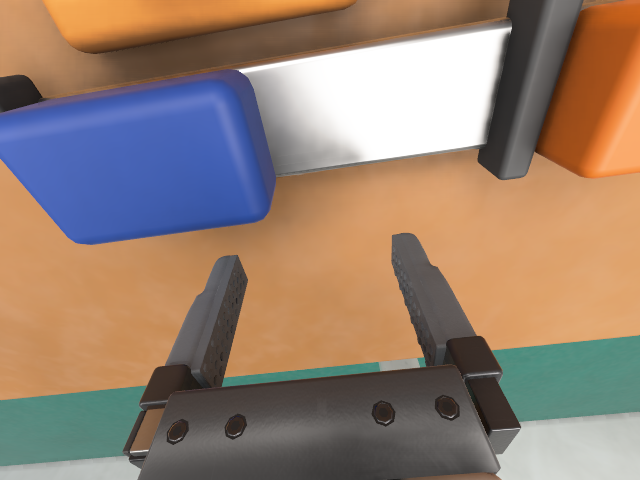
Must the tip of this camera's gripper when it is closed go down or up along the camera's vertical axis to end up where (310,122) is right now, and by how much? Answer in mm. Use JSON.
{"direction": "up", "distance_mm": 65}

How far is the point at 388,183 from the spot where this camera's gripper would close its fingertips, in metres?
0.085

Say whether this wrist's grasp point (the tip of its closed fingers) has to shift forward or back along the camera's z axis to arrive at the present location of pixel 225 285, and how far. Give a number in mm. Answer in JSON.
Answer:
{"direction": "back", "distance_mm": 19}

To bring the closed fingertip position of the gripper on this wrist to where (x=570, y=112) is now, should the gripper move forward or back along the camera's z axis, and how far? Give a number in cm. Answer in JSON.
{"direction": "back", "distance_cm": 2.0}

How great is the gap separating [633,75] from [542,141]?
0.127ft

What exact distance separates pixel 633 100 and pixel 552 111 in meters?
0.029

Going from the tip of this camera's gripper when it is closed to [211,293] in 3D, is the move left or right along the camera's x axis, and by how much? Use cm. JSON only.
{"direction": "left", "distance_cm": 4.0}

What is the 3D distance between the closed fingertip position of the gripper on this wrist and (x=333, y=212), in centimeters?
7.3

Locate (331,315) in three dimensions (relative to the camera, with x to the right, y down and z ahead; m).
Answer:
(0.011, 0.071, 0.265)

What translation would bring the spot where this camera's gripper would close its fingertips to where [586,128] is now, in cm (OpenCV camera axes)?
(10.1, -5.0, -2.6)

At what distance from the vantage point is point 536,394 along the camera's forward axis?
224.4cm

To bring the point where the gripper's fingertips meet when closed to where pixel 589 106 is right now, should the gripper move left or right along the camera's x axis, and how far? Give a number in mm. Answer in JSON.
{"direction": "right", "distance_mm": 100}

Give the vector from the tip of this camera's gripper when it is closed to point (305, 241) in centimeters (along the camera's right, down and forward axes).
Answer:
(-0.9, -0.7, 8.1)

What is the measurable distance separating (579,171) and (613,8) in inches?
2.07

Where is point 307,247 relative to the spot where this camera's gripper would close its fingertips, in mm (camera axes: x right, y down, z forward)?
(-8, -3, 85)

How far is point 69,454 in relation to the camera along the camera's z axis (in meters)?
2.746

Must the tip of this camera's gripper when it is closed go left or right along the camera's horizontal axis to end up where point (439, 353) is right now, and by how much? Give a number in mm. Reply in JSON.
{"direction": "right", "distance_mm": 36}

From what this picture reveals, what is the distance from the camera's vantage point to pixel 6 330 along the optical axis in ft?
0.868

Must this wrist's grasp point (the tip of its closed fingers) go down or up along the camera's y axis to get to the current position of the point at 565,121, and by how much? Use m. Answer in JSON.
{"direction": "up", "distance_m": 0.056}

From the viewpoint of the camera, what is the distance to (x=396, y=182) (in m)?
0.184
